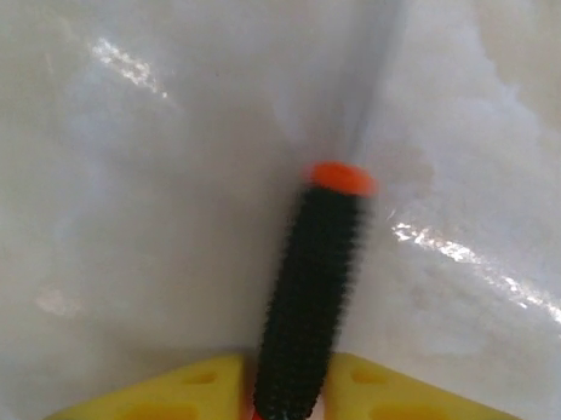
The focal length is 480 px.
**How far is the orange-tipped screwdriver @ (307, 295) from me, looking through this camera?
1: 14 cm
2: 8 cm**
2

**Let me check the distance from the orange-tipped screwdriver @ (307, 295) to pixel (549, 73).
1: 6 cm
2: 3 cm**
1

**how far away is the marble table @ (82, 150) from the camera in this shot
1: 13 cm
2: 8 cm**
2

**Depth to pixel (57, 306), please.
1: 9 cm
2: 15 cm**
1

